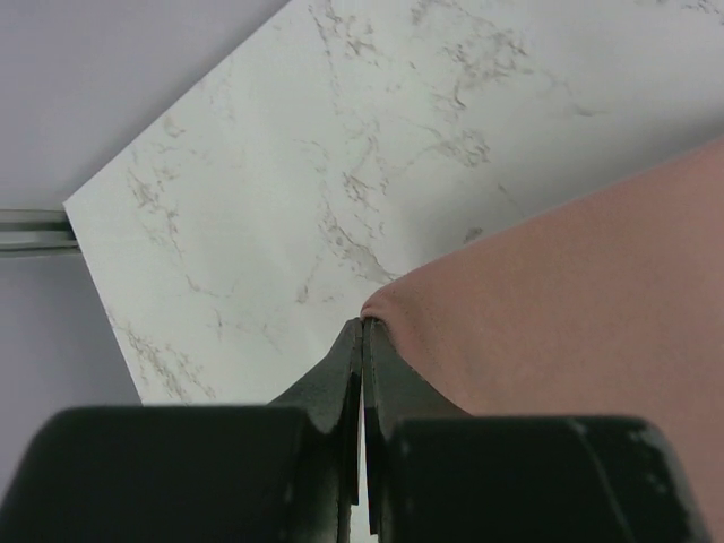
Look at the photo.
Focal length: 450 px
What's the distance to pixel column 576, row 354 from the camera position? 19.8 cm
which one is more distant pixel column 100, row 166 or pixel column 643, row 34 pixel column 100, row 166
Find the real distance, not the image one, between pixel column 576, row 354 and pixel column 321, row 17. 22.5 cm
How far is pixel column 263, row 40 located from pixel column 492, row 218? 17.7 cm
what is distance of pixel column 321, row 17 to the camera 25.2 cm
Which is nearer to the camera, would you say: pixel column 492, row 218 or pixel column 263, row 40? pixel column 492, row 218
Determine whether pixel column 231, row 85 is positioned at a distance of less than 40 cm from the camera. yes
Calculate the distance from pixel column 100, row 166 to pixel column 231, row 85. 14.1 cm
